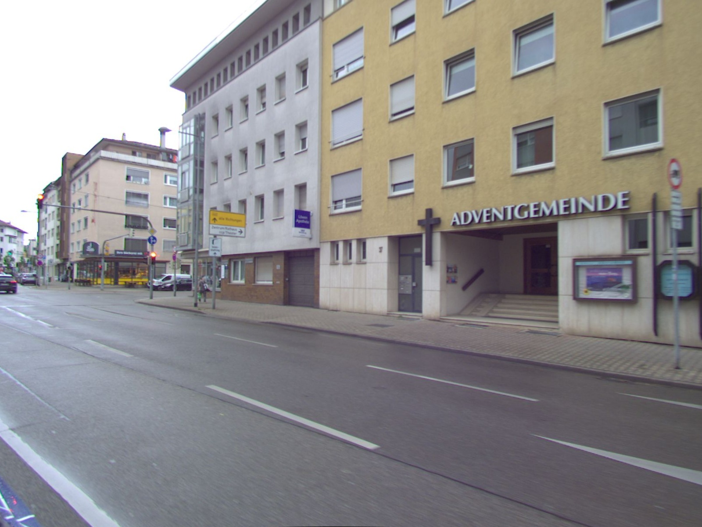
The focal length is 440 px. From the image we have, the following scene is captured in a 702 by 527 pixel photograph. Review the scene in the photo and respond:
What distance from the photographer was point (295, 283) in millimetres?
21842

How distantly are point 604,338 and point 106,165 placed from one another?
5516cm

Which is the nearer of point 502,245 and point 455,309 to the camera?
point 455,309

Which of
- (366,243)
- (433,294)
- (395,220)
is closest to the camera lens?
(433,294)

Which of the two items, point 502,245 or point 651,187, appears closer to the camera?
point 651,187

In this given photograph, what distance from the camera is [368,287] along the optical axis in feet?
58.0

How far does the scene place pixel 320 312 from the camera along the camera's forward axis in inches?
752

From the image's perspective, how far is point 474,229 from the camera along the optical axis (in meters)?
14.4

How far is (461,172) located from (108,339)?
12.8 metres

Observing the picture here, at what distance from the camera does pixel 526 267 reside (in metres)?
17.6

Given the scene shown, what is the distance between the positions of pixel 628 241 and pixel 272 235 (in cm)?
1586

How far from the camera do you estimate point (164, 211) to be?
55.8 metres

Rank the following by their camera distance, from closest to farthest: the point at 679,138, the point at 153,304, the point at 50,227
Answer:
the point at 679,138
the point at 153,304
the point at 50,227

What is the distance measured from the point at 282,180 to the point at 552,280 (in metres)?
13.8

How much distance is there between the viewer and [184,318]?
18035 mm

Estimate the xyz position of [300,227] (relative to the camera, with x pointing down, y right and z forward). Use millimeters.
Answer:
(-1562, -2284, 19717)

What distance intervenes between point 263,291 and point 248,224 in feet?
12.6

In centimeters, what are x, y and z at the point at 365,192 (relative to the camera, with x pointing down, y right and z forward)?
(-281, 59, 1787)

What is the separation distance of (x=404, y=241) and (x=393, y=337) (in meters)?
6.12

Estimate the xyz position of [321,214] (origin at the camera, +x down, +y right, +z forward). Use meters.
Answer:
(-2.16, -1.33, 19.92)

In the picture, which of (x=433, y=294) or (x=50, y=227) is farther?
(x=50, y=227)

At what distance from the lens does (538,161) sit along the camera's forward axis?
507 inches

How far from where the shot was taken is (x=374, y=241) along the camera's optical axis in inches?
687
